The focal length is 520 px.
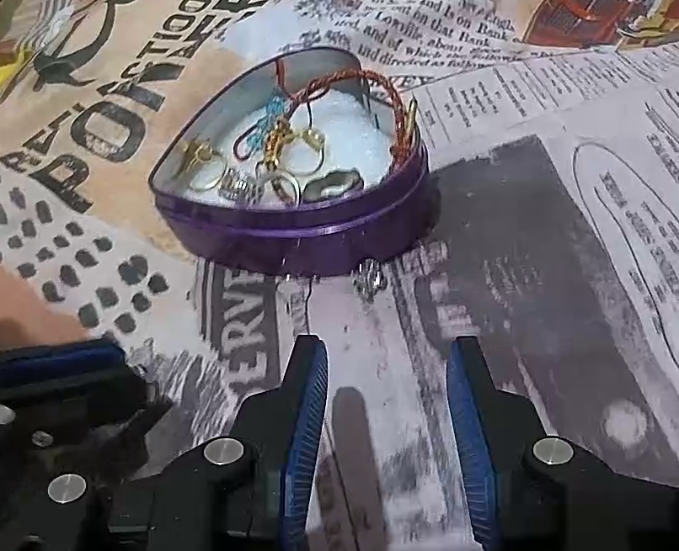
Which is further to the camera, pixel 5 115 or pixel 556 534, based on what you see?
pixel 5 115

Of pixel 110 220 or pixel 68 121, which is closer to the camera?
pixel 110 220

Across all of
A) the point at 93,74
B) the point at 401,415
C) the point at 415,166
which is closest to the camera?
the point at 401,415

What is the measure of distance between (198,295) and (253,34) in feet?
0.472

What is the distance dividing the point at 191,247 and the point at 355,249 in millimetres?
68

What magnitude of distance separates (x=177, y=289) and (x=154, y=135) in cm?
9.0

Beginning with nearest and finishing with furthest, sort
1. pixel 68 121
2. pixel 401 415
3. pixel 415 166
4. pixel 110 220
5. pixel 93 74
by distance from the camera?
pixel 401 415 → pixel 415 166 → pixel 110 220 → pixel 68 121 → pixel 93 74

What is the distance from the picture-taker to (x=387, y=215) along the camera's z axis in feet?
0.546

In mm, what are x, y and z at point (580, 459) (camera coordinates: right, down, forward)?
(38, 31, 75)

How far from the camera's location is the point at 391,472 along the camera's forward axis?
134mm

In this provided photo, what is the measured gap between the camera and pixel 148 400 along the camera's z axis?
0.164m

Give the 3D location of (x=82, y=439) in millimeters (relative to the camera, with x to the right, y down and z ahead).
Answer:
(-73, 48, 130)

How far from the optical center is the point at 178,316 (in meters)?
0.185

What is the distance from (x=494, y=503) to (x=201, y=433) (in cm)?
10.5

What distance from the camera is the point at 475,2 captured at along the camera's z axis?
25.4cm

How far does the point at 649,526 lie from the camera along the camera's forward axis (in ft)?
0.201

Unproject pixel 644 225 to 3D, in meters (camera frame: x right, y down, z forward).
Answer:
(0.108, -0.016, 0.162)

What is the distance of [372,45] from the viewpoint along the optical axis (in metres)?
0.250

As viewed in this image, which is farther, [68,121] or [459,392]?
[68,121]

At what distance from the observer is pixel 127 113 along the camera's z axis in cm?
23.8

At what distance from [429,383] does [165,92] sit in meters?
0.190

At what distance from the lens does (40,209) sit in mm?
212

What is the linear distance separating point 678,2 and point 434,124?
0.231m
